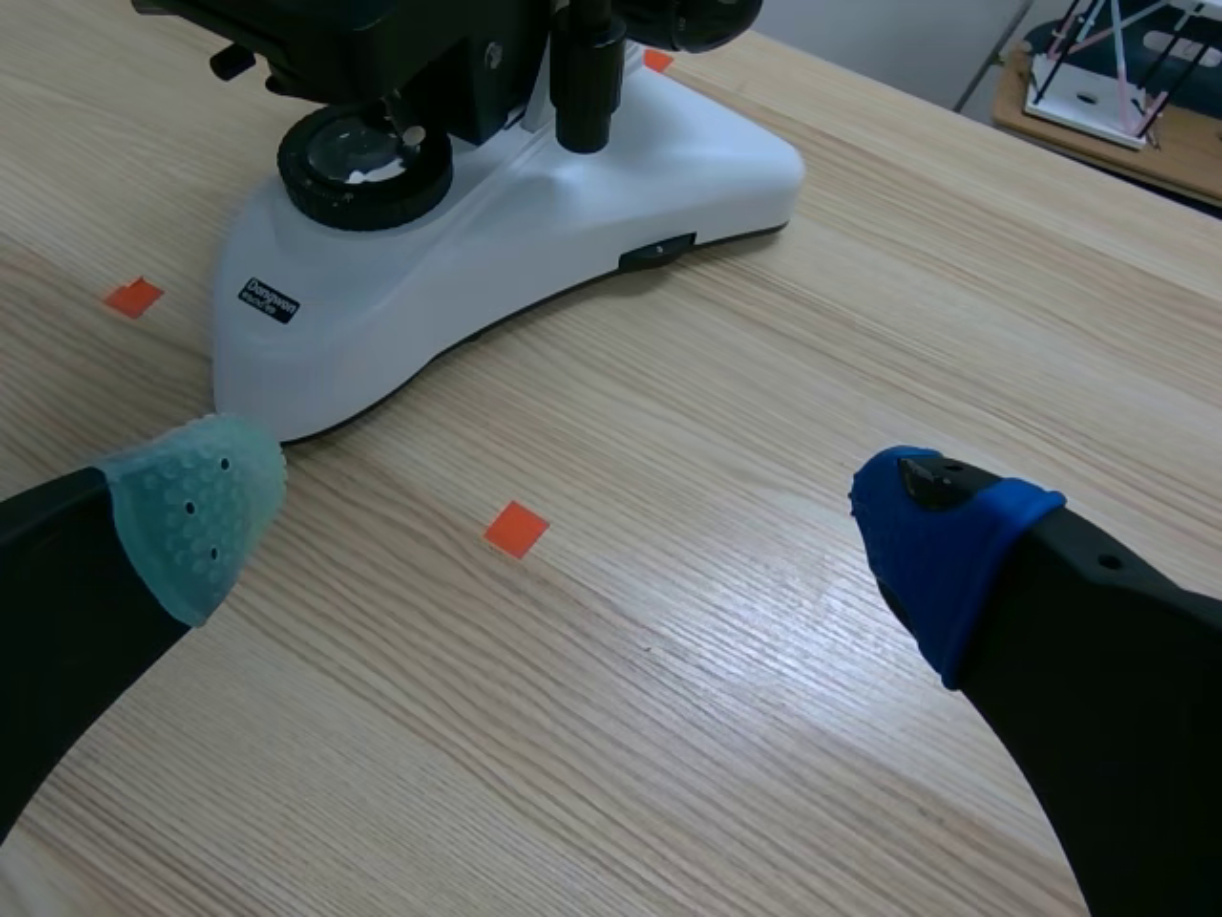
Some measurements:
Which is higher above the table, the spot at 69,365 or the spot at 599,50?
The spot at 599,50
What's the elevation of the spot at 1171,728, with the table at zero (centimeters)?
21.8 cm
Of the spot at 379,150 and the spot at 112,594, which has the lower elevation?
The spot at 379,150
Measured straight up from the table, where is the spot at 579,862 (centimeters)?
0.0 cm
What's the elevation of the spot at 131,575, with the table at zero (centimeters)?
19.3 cm
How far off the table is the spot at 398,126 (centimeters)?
10.0 cm
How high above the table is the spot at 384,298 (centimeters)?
6.1 cm
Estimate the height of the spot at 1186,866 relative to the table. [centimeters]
21.3 cm
